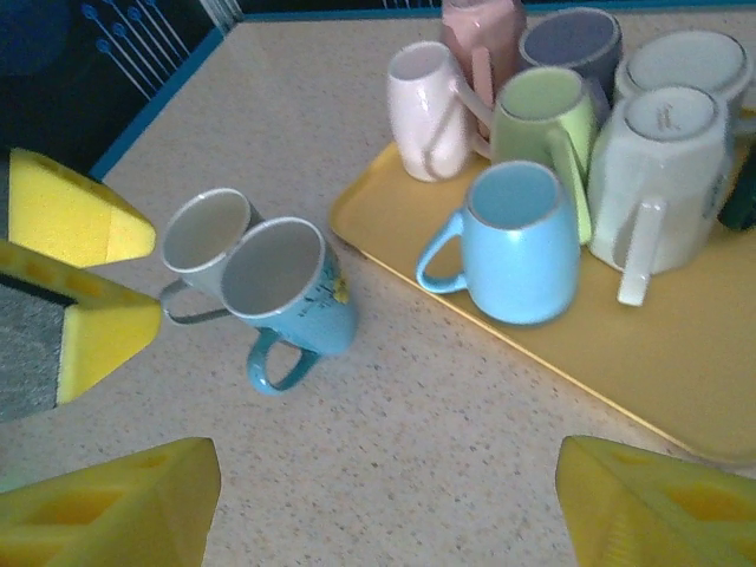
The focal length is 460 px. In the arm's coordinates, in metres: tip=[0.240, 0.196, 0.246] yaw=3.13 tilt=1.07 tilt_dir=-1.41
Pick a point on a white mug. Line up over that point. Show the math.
White mug: at (657, 161)
Spot straight below the gripper: (504, 546)
Error right in the image: about 0.124 m
Error up in the image: about 0.180 m
Image right, in the arm's axes = (cos(yaw), sin(yaw)) = (cos(3.13), sin(3.13)) = (-1.000, 0.012)
Image up, in the arm's axes = (-sin(yaw), cos(yaw)) = (-0.012, -1.000)
Move = error right * image right + error up * image up = 0.124 * (-1.000, 0.012) + 0.180 * (-0.012, -1.000) = (-0.126, -0.179) m
Target = tip + move = (0.240, 0.196) + (-0.126, -0.179) = (0.114, 0.017) m
Distance to move = sqrt((-0.126)^2 + (-0.179)^2) = 0.219 m
Lined up before moving (within 0.02 m)? 0.219 >= 0.02, so no
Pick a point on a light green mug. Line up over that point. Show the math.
Light green mug: at (543, 118)
Spot straight below the gripper: (504, 546)
Error right in the image: about 0.073 m
Error up in the image: about 0.237 m
Image right, in the arm's axes = (cos(yaw), sin(yaw)) = (cos(3.13), sin(3.13)) = (-1.000, 0.012)
Image up, in the arm's axes = (-sin(yaw), cos(yaw)) = (-0.012, -1.000)
Move = error right * image right + error up * image up = 0.073 * (-1.000, 0.012) + 0.237 * (-0.012, -1.000) = (-0.076, -0.236) m
Target = tip + move = (0.240, 0.196) + (-0.076, -0.236) = (0.164, -0.040) m
Distance to move = sqrt((-0.076)^2 + (-0.236)^2) = 0.248 m
Lined up before moving (within 0.02 m)? 0.248 >= 0.02, so no
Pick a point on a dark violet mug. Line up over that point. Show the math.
Dark violet mug: at (573, 43)
Spot straight below the gripper: (504, 546)
Error right in the image: about 0.113 m
Error up in the image: about 0.330 m
Image right, in the arm's axes = (cos(yaw), sin(yaw)) = (cos(3.13), sin(3.13)) = (-1.000, 0.012)
Image up, in the arm's axes = (-sin(yaw), cos(yaw)) = (-0.012, -1.000)
Move = error right * image right + error up * image up = 0.113 * (-1.000, 0.012) + 0.330 * (-0.012, -1.000) = (-0.117, -0.329) m
Target = tip + move = (0.240, 0.196) + (-0.117, -0.329) = (0.123, -0.133) m
Distance to move = sqrt((-0.117)^2 + (-0.329)^2) = 0.349 m
Lined up before moving (within 0.02 m)? 0.349 >= 0.02, so no
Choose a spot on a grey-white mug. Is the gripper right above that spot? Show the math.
Grey-white mug: at (691, 58)
Spot straight below the gripper: (504, 546)
Error right in the image: about 0.180 m
Error up in the image: about 0.282 m
Image right, in the arm's axes = (cos(yaw), sin(yaw)) = (cos(3.13), sin(3.13)) = (-1.000, 0.012)
Image up, in the arm's axes = (-sin(yaw), cos(yaw)) = (-0.012, -1.000)
Move = error right * image right + error up * image up = 0.180 * (-1.000, 0.012) + 0.282 * (-0.012, -1.000) = (-0.183, -0.280) m
Target = tip + move = (0.240, 0.196) + (-0.183, -0.280) = (0.057, -0.084) m
Distance to move = sqrt((-0.183)^2 + (-0.280)^2) = 0.334 m
Lined up (within 0.02 m)? 0.334 >= 0.02, so no
